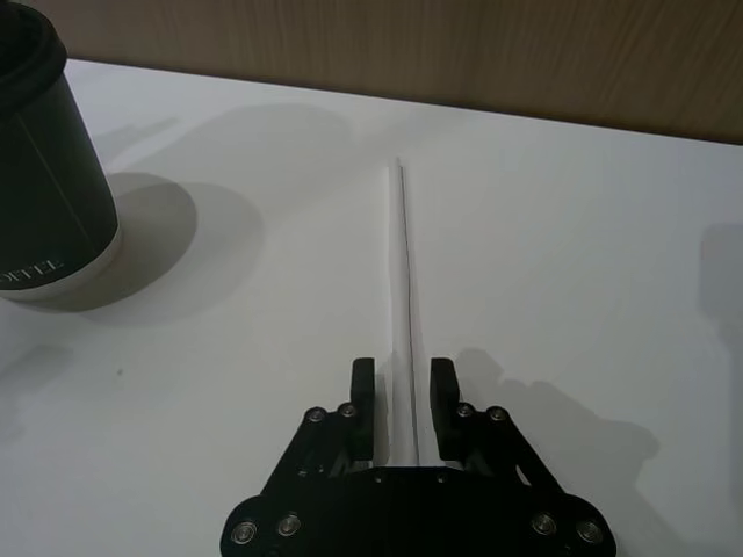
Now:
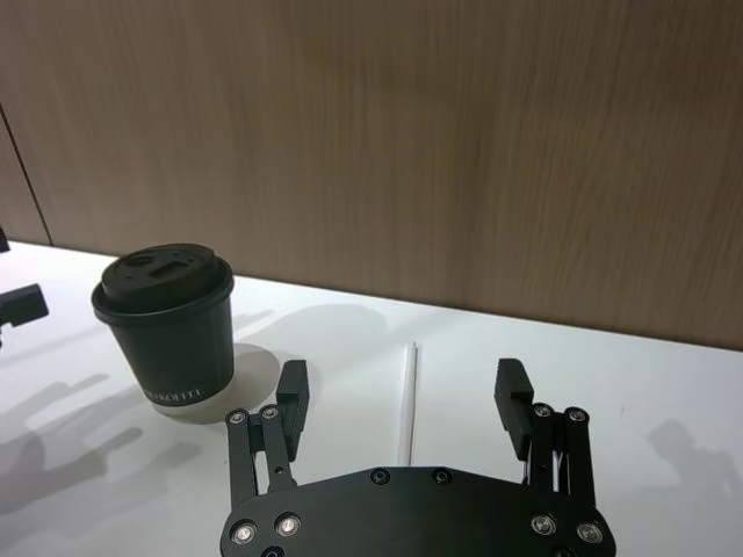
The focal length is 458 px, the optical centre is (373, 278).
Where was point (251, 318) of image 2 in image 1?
[143, 131]
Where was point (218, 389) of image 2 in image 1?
[92, 256]
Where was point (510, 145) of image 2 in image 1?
out of view
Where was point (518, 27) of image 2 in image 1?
out of view
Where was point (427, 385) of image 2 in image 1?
[424, 224]
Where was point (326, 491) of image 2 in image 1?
on the gripper
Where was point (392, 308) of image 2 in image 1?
[358, 107]
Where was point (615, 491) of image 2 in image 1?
[702, 366]
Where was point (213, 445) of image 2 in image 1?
[97, 345]
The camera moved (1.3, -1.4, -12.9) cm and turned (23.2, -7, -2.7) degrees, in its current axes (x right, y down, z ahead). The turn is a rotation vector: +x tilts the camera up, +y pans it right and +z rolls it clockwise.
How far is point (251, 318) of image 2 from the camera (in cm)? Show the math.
In image 1: (143, 131)
Lens distortion: small
Without the rotation = (143, 131) rotated by (-23.2, 7, 2.7) degrees = (221, 316)
Disparity in x = 221 − 251 = -30 px
Pixels from centre = 221 − 373 = -152 px
Depth = (focal length × move right − pixels from centre × move ahead) / disparity = (458 × 1.3 − (-152) × (-12.9)) / (-30) = (595.4 − 1960.8) / (-30) = -1365.4 / (-30) = 45.5 cm
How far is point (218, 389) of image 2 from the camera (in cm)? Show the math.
In image 1: (92, 256)
Lens distortion: small
Without the rotation = (92, 256) rotated by (-23.2, 7, 2.7) degrees = (148, 432)
Disparity in x = 148 − 218 = -70 px
Pixels from centre = 148 − 373 = -225 px
Depth = (focal length × move right − pixels from centre × move ahead) / disparity = (458 × 1.3 − (-225) × (-12.9)) / (-70) = (595.4 − 2902.5) / (-70) = -2307.1 / (-70) = 33.0 cm
